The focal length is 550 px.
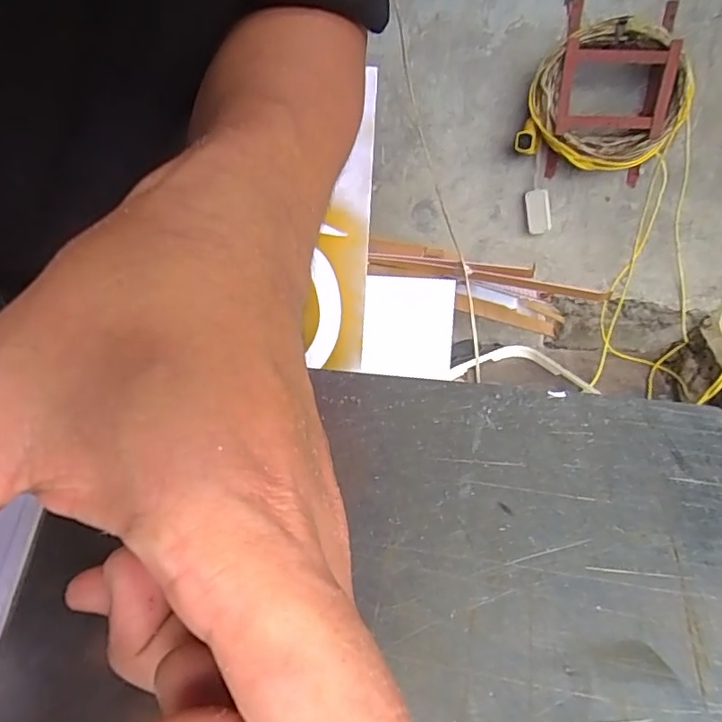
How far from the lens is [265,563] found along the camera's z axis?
0.09 metres

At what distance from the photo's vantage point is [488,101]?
4.890ft

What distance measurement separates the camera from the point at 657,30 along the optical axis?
1.36m

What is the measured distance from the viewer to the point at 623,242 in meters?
1.55

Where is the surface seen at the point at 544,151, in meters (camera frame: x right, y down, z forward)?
(0.501, -0.573, 1.517)

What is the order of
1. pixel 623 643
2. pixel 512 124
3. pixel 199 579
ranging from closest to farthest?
1. pixel 199 579
2. pixel 623 643
3. pixel 512 124

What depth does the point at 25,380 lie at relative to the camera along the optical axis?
0.10 m

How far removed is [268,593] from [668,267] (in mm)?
1742

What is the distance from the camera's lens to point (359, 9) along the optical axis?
10.22 inches

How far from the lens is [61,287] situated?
0.11 meters

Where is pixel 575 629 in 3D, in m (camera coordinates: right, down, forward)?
(0.058, 0.072, 0.149)

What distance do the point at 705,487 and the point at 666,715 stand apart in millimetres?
88

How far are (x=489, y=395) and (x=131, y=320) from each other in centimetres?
17.1

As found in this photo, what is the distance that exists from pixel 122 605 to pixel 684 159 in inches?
65.96

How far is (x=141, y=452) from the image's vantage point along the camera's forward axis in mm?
94

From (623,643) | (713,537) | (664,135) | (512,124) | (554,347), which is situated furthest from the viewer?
(554,347)

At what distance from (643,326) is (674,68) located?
0.70 m

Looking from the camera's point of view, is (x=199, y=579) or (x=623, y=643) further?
(x=623, y=643)

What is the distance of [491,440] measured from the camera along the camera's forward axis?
0.22 meters

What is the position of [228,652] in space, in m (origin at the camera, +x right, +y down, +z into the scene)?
(-0.020, 0.044, 0.084)

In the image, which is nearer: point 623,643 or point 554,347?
point 623,643

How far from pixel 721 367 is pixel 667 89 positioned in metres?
0.70

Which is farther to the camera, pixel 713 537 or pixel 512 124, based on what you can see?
pixel 512 124
